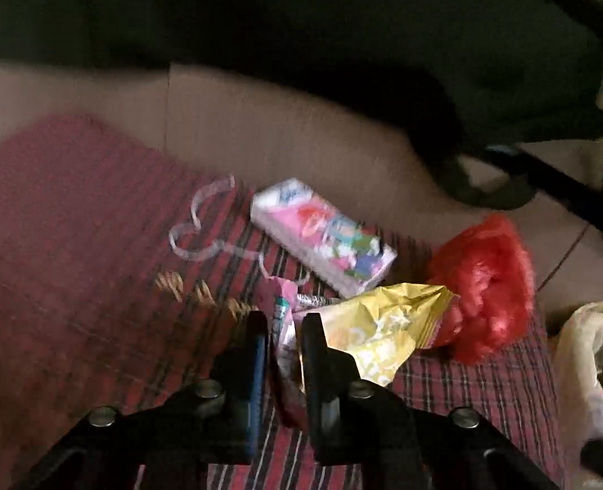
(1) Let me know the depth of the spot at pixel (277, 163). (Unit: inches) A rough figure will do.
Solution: The camera is 12 in from the spot at pixel (277, 163).
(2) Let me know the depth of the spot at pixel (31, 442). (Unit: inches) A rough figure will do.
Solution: The camera is 4 in from the spot at pixel (31, 442).
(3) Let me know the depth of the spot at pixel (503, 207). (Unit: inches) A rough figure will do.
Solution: The camera is 11 in from the spot at pixel (503, 207).
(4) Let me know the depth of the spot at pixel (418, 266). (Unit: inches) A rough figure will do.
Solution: The camera is 11 in from the spot at pixel (418, 266).
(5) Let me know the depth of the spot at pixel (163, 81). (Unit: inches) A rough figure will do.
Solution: The camera is 11 in from the spot at pixel (163, 81).
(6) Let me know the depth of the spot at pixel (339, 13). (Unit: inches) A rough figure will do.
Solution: The camera is 8 in from the spot at pixel (339, 13).
